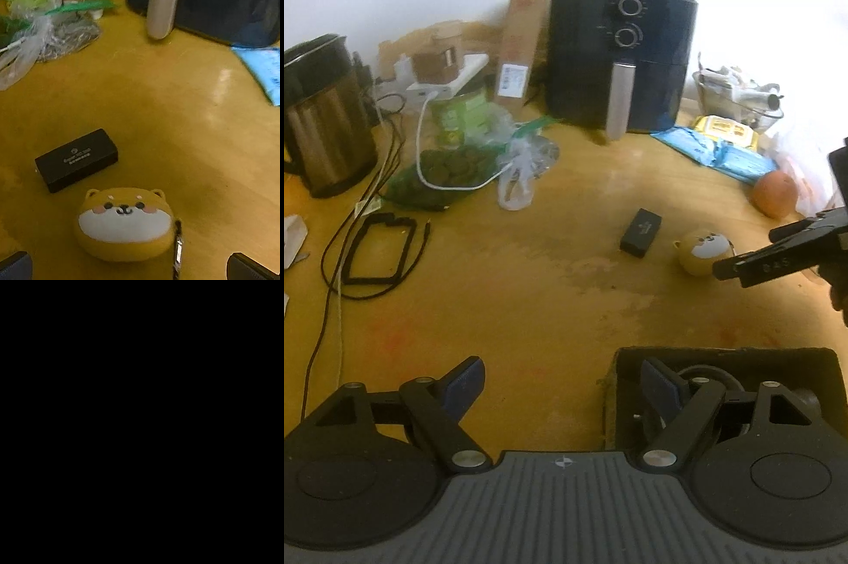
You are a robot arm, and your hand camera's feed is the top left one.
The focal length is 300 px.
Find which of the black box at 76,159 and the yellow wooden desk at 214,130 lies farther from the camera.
The yellow wooden desk.

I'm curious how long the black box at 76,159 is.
6.9 cm.

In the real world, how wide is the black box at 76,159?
3.5 cm.

